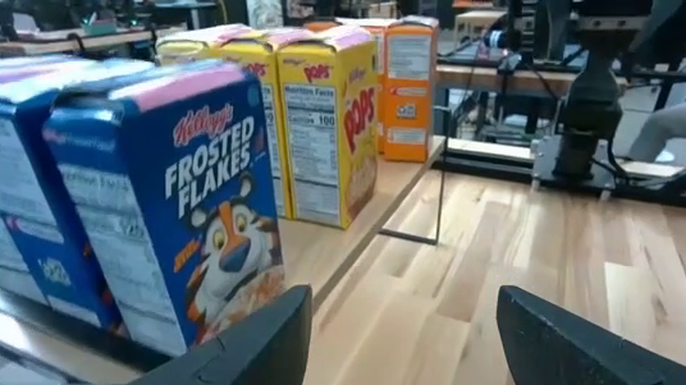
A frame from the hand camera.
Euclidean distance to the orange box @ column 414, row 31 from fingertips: 31.0 centimetres.
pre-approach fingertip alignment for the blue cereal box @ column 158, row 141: Left 8.3 centimetres and up 3.7 centimetres.
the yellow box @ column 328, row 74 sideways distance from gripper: Left 3.7 centimetres.
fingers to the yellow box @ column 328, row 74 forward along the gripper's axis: 16.9 centimetres.
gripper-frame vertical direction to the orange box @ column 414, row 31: Up.
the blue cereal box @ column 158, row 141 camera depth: 14.0 centimetres.
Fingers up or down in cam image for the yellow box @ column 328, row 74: Up.
